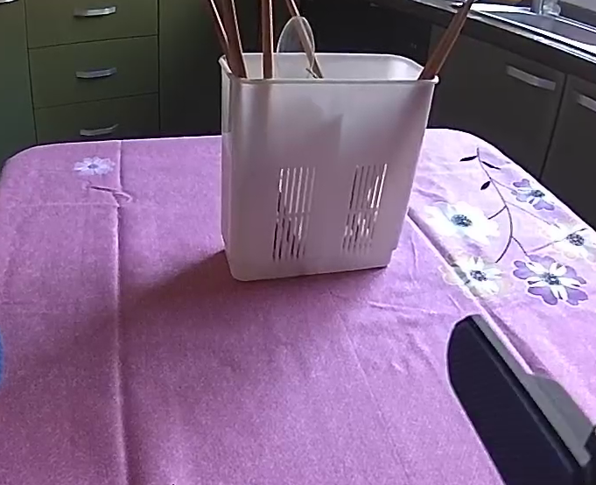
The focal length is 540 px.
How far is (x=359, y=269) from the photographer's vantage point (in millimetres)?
423

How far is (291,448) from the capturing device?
284 mm

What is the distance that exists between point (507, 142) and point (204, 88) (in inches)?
48.19

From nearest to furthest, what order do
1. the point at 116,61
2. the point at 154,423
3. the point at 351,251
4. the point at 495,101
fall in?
the point at 154,423 < the point at 351,251 < the point at 495,101 < the point at 116,61

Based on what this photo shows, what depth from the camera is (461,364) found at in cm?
11.3

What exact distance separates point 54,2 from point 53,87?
302mm

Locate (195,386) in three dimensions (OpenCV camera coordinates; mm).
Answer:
(-59, 88, 313)

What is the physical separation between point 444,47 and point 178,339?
0.854 ft

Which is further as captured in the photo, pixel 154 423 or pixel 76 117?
pixel 76 117

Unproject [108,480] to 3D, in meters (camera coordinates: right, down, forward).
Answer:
(-0.094, 0.127, 0.249)

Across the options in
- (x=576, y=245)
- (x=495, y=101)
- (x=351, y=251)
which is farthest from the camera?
(x=495, y=101)

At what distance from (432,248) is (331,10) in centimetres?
127.3

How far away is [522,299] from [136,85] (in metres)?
1.696

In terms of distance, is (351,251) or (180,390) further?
(351,251)

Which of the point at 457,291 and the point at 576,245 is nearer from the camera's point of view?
the point at 457,291

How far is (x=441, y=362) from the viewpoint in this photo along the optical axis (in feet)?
1.145

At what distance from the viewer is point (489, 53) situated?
3.548 feet

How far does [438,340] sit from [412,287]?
2.29 inches

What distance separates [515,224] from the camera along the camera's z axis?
1.664 feet

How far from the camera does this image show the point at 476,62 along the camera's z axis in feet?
3.684

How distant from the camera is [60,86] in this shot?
165.4 cm

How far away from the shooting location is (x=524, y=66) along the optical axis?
1.010 meters

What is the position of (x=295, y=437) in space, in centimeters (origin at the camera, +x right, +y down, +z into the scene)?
(0.1, 11.0, 29.0)
